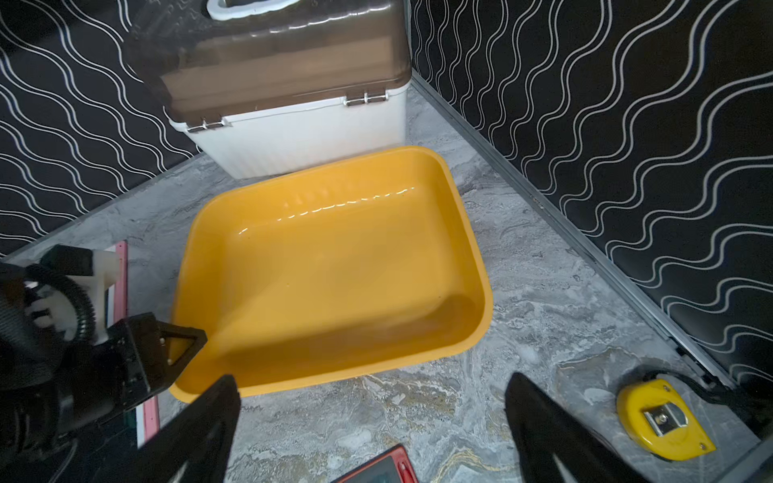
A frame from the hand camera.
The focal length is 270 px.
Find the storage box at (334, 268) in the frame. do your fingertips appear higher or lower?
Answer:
lower
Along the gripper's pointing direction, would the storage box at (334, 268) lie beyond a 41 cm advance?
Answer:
no
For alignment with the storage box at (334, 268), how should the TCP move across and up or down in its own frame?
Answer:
left: 6.5 cm, down: 12.6 cm
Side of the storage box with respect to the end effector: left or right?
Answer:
left
